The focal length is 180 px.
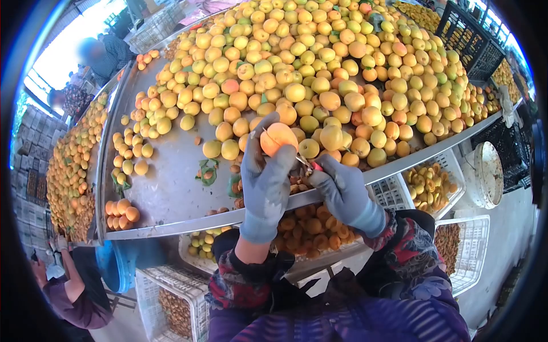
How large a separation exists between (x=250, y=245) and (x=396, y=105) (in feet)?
1.490

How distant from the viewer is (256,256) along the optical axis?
0.764ft

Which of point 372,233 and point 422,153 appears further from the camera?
point 422,153

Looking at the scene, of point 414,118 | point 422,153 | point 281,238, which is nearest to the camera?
point 422,153

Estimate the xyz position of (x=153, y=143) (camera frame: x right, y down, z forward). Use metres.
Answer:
(-0.425, -0.072, 0.488)

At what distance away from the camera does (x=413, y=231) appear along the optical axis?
0.214m

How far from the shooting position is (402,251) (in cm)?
20.9

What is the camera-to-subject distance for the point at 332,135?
31.9cm

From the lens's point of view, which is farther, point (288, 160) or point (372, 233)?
point (372, 233)

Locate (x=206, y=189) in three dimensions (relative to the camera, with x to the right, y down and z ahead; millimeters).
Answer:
(-172, 61, 401)

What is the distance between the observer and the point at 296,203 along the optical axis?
1.198ft

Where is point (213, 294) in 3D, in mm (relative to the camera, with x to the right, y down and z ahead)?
(-108, 219, 222)

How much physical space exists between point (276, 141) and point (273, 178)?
4.2 cm

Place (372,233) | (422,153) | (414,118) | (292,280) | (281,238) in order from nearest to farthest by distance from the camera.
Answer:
(372,233), (422,153), (414,118), (281,238), (292,280)

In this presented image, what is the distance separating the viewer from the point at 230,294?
216 millimetres

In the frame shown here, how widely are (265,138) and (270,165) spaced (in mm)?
34

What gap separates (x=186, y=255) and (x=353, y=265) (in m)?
0.788

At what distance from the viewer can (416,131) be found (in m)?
0.372

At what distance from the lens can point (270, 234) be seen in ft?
0.742

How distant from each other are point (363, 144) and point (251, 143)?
0.824ft

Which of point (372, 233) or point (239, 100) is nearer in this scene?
point (372, 233)

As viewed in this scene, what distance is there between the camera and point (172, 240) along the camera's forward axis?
83.0cm

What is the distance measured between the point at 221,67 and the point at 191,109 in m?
0.151
